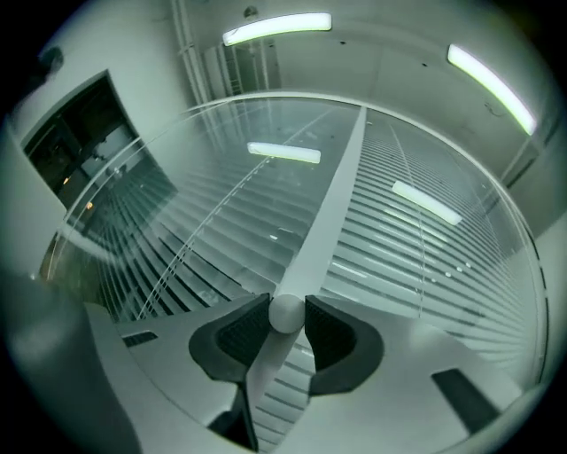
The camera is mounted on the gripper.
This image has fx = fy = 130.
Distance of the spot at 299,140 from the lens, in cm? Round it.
I'd say 33 cm.
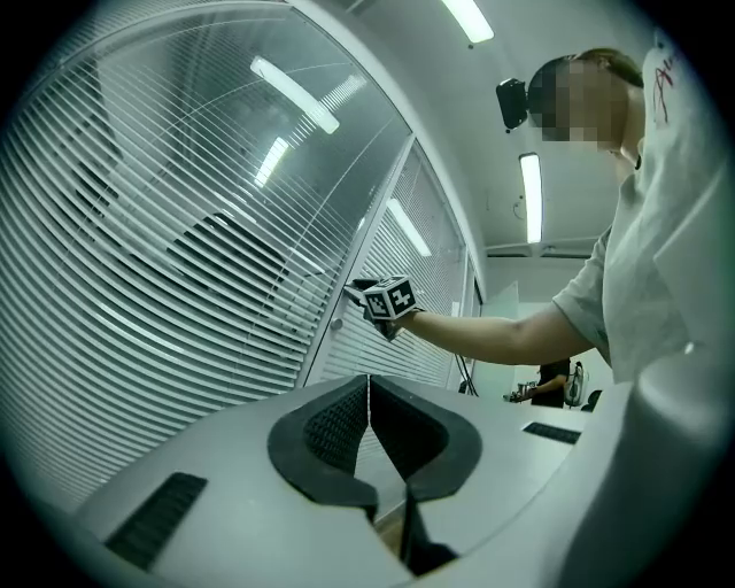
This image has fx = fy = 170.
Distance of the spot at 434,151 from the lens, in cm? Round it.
I'd say 111 cm.
